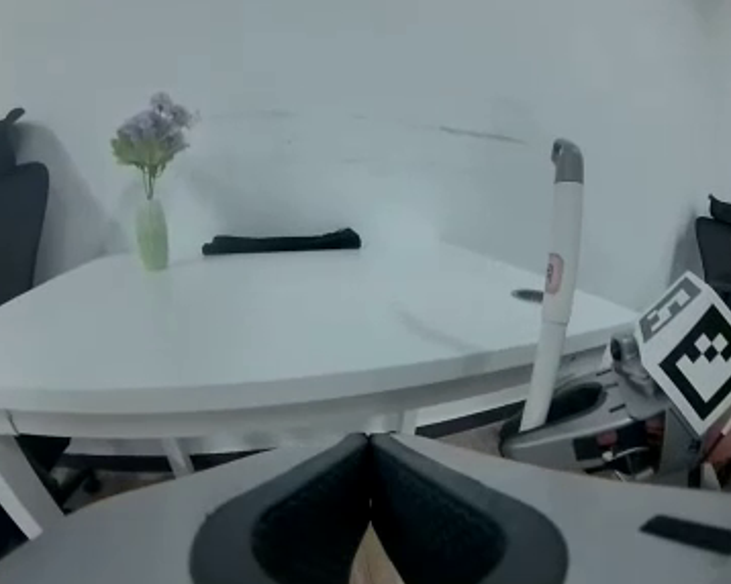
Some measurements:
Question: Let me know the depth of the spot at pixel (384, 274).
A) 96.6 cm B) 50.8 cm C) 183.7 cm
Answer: B) 50.8 cm

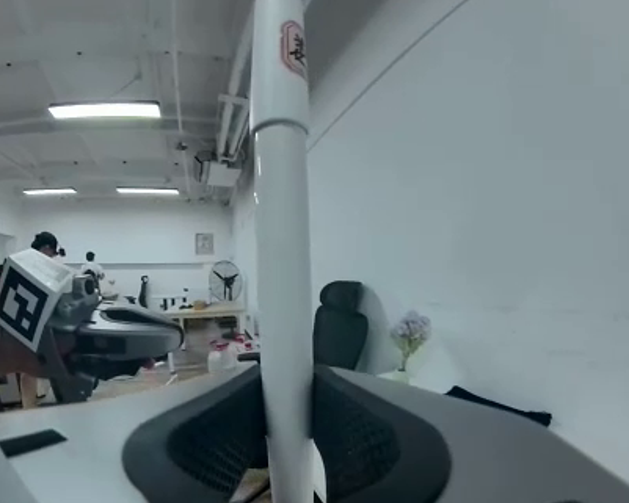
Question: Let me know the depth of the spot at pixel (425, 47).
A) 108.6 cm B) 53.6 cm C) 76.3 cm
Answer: C) 76.3 cm

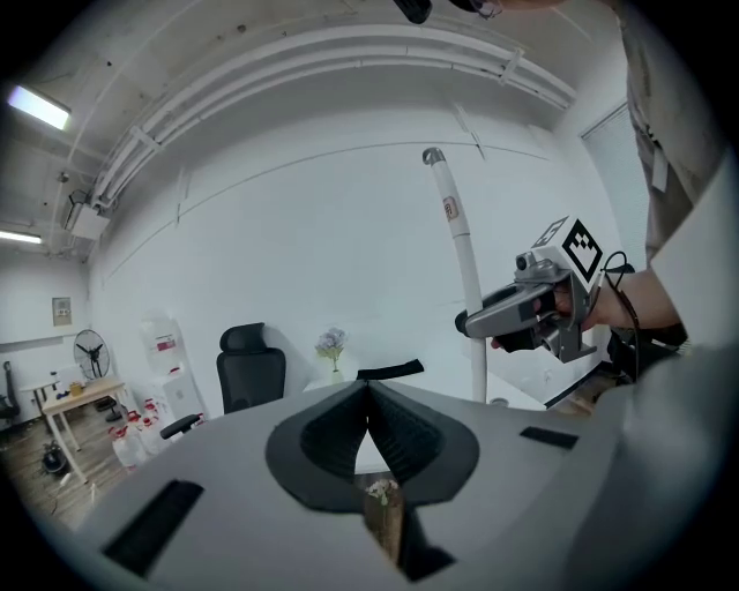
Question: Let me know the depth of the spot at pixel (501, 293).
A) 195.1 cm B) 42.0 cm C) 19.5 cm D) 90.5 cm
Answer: C) 19.5 cm

